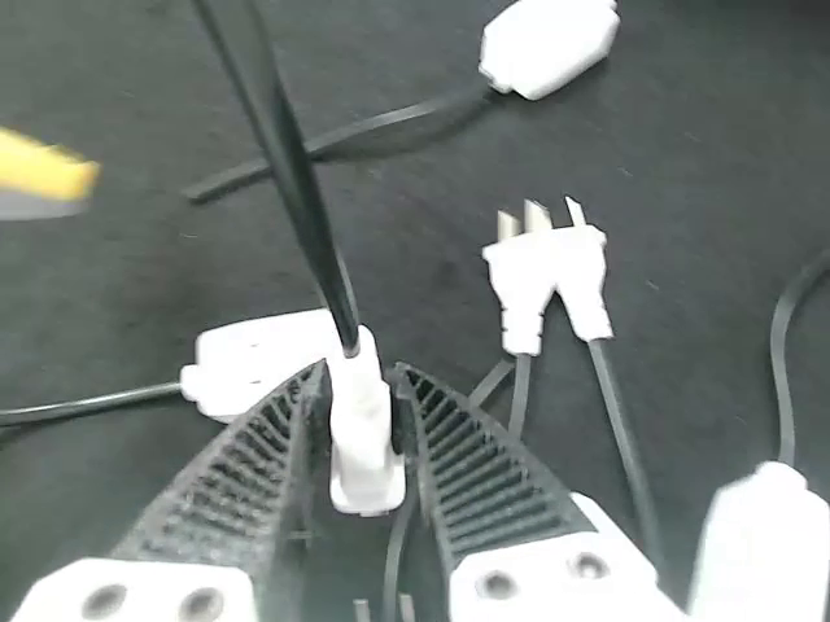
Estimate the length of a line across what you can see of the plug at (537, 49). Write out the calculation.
Real size: about 5.3 cm
Edge pixels: (481, 49), (608, 49)
Size in pixels = 608 - 481 = 127 px
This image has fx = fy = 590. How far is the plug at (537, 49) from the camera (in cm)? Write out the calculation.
Distance = focal length * real size / size in pixels = 590 * 5.3 / 127 = 24.6 cm
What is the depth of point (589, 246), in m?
0.21
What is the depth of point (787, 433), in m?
0.19
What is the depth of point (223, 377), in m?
0.18
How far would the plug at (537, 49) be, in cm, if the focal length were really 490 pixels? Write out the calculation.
Distance = focal length * real size / size in pixels = 490 * 5.3 / 127 = 20.4 cm
